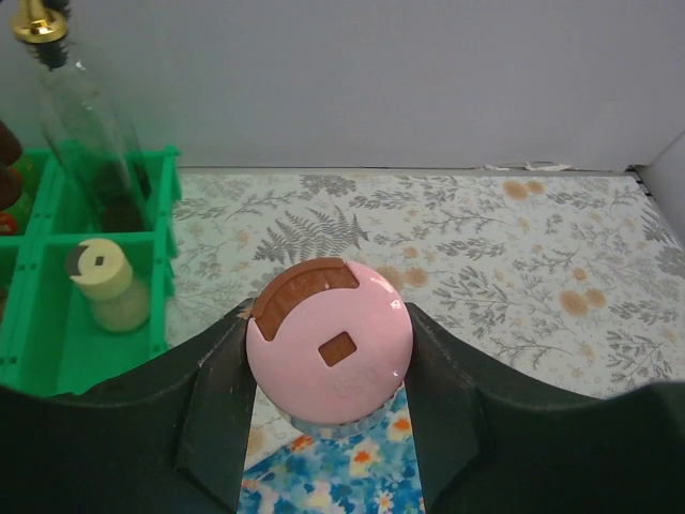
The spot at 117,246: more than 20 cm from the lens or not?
Yes
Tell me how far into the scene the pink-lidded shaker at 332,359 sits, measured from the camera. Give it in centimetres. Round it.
Around 12 cm
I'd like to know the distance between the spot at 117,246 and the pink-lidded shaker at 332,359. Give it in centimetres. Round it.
Around 33 cm
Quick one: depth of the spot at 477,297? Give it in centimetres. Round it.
Around 55 cm
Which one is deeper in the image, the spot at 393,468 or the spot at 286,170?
The spot at 286,170
